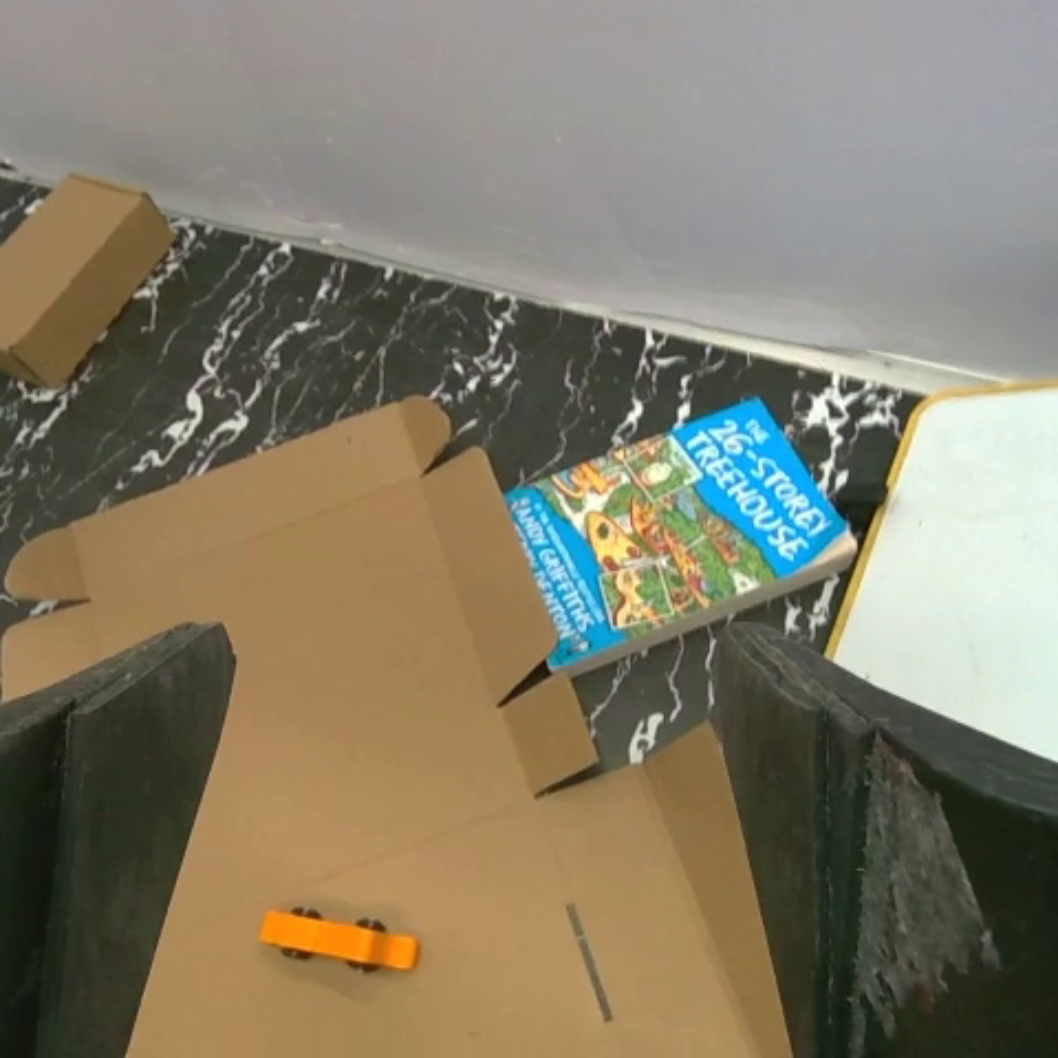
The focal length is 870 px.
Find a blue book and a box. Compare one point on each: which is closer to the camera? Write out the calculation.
Blue book: pixel (704, 519), depth ≈ 54.4 cm
Box: pixel (42, 298), depth ≈ 69.3 cm
Compare the depths: 54.4 < 69.3
Closer: blue book
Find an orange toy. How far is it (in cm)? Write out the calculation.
Pixel: (303, 935)
Edges: (263, 928), (418, 953)
Size in pixels = √((418 − 263)² + (953 − 928)²) = 157 px
True size ≈ 8.5 cm
Depth = focal length × true size / size in pixels = 870 × 8.5 / 157 = 47.1 cm
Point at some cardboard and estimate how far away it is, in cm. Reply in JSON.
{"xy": [583, 915], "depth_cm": 47.3}
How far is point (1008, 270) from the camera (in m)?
0.524
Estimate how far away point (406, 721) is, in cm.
53.7
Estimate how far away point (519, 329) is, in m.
0.670
